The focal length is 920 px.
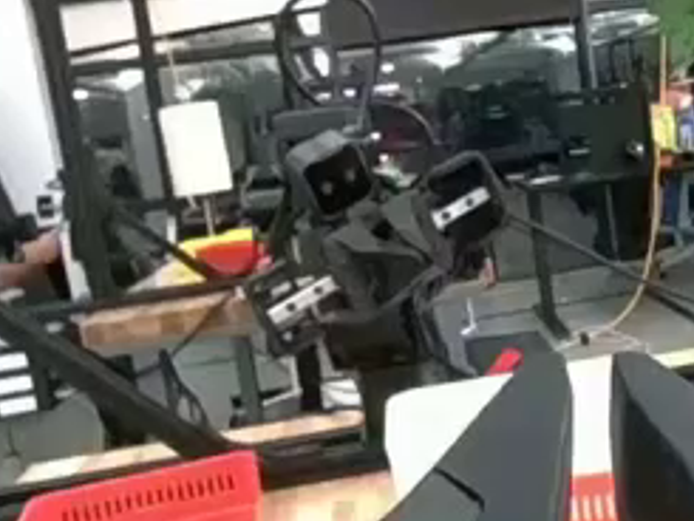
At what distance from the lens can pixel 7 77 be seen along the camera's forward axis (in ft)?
12.430

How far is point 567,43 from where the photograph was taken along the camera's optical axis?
4.254 m

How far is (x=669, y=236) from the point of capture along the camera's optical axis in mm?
4582

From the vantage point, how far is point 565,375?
0.096 metres

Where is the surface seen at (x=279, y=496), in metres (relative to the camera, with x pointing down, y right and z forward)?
(0.186, -0.050, 0.753)

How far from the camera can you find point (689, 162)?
4.210 meters

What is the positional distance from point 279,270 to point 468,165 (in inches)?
5.75

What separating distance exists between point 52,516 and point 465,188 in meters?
0.341

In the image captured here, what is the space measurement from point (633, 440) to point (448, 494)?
0.026 meters

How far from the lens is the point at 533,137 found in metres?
4.279

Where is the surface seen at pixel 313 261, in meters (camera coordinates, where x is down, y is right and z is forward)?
(0.001, -0.019, 0.620)

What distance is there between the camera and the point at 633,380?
0.305ft

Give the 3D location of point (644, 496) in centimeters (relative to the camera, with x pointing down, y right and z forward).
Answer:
(2.2, 2.8, 8.3)

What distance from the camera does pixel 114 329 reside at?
5.501ft

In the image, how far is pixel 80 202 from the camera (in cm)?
217.1
